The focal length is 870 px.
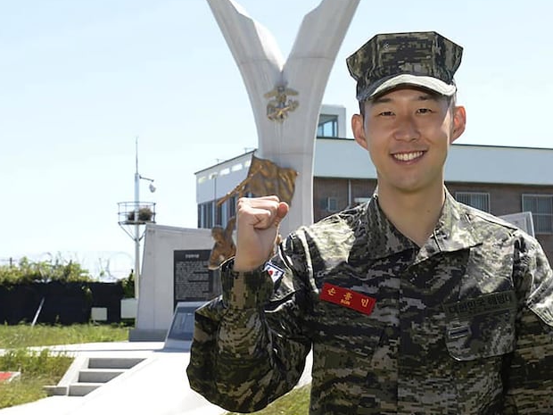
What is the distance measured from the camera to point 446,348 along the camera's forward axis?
1.77m

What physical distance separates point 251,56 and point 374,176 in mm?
16860

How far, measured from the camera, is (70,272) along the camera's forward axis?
25002mm

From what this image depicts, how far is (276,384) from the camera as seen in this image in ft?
5.73

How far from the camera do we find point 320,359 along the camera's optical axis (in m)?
1.84

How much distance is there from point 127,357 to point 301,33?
536 cm

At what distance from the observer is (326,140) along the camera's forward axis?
28.7 metres

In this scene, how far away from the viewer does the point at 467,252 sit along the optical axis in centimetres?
187

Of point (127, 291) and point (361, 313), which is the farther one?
point (127, 291)

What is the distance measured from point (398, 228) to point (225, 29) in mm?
11770

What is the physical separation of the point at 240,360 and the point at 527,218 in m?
13.7

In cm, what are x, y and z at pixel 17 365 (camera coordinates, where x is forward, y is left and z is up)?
(1101, 330, -201)

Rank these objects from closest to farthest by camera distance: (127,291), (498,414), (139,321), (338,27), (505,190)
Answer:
(498,414) → (338,27) → (139,321) → (127,291) → (505,190)

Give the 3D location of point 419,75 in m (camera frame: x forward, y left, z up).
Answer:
(1.87, -0.31, 0.28)

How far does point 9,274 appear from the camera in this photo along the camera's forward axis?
24.8 m

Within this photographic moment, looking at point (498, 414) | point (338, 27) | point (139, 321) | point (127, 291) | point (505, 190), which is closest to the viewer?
point (498, 414)

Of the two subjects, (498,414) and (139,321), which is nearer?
(498,414)

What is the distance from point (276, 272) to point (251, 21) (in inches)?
463

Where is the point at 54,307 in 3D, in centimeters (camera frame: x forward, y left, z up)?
(2453, 629, -284)

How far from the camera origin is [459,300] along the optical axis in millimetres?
1811

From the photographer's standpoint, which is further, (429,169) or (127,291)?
(127,291)

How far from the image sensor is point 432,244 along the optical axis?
186 cm

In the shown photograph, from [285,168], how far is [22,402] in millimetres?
5517
